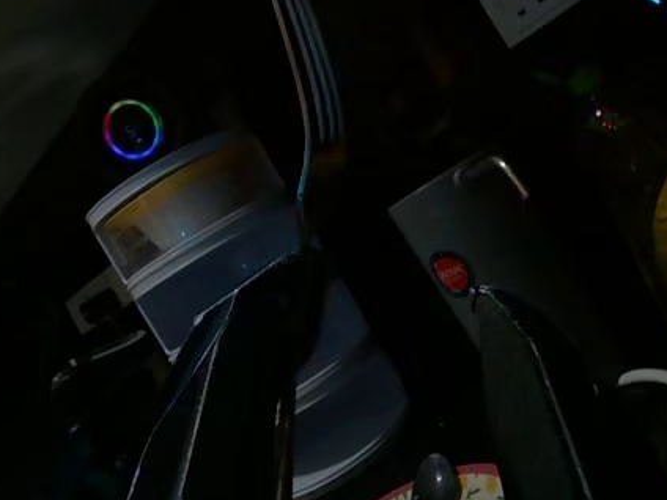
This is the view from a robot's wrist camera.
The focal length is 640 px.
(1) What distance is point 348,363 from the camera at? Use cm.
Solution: ~71.9 cm
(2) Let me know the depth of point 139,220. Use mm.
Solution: ~704 mm
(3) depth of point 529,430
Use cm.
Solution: ~8.1 cm
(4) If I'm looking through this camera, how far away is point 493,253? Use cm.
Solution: ~55.0 cm
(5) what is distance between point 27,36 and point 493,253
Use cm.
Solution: ~53.7 cm
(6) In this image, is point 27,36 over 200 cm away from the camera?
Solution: no
